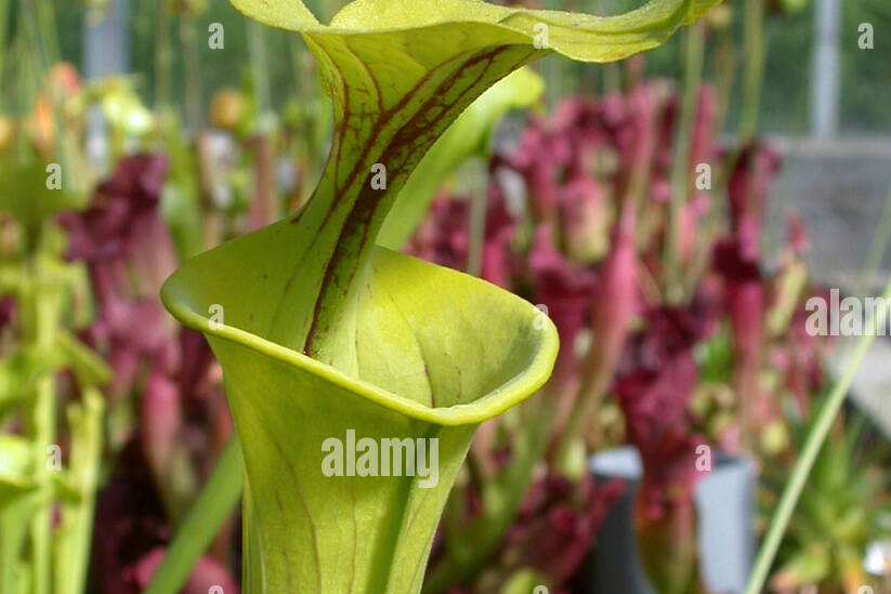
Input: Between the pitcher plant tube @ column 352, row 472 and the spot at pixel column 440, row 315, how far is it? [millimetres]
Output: About 46 millimetres apart.
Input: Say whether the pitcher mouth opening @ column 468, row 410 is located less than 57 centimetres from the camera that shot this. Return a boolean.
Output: True
